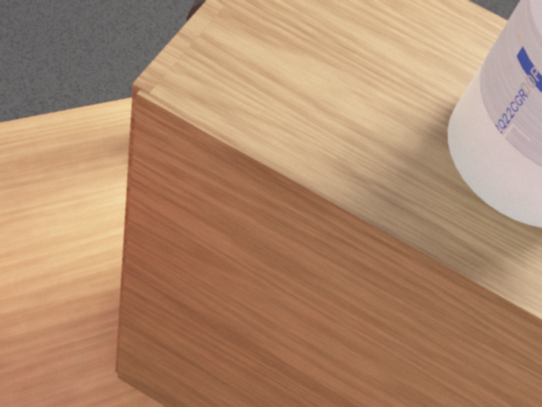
Question: What is the distance between the camera and point <343, 327>, in inches? No need to be exact.
Answer: 18 inches

Question: So how far away from us is point <180, 351> in this picture, in inches? No need to be exact.
Answer: 23 inches

Question: In this picture, how far from the camera is point <321, 139>, in inches? No need to be exact.
Answer: 15 inches

Question: For this image, determine the depth of point <165, 147>. In inches, please. No need to be exact.
Answer: 16 inches

Question: What distance is point <487, 123> from the camera at, in inches? No need to be exact.
Answer: 14 inches

Question: I need to know if point <378, 133> is closer than 7.7 inches to the camera. True or false?
Answer: false

Question: Camera distance of point <514, 232>, in inches? No need to be exact.
Answer: 15 inches

